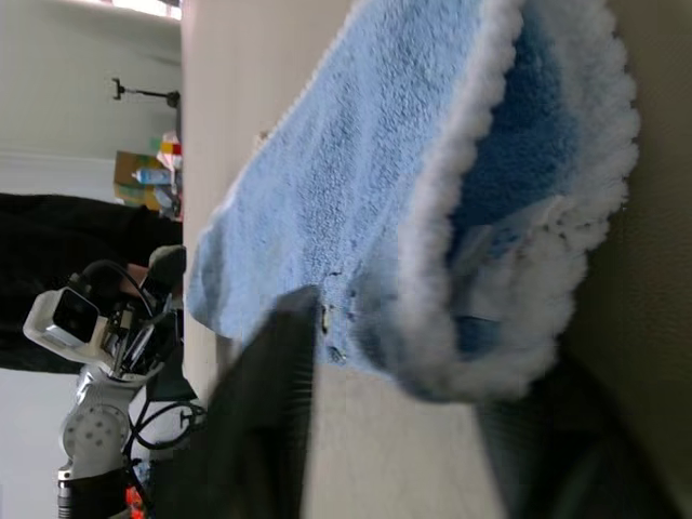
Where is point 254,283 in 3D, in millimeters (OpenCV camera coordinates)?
(-44, 13, 219)

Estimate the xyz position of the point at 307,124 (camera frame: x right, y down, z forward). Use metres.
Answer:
(-0.012, -0.048, 0.153)

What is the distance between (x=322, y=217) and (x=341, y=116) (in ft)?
0.11

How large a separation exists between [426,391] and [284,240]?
4.56 inches

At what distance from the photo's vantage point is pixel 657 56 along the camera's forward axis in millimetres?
71

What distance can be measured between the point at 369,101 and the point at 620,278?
72 mm

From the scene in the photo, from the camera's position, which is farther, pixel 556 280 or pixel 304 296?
pixel 304 296

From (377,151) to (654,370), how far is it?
0.07 m

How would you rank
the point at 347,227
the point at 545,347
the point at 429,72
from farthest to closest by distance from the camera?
the point at 347,227, the point at 429,72, the point at 545,347

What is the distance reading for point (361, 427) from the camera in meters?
0.16

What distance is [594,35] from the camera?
0.07 m

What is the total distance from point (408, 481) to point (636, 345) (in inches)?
3.54

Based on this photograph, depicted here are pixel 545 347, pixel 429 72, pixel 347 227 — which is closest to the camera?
pixel 545 347

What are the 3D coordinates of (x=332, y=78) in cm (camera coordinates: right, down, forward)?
(-0.3, -5.7, 13.5)

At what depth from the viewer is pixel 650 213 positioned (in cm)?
7.0

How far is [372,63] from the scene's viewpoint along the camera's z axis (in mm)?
110

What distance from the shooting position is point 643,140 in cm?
6.6

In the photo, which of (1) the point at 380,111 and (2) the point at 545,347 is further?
(1) the point at 380,111

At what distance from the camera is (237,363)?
0.241 feet

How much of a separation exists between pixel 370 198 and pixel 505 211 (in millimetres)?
47

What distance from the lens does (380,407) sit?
0.15 m

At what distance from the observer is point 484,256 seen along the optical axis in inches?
2.62
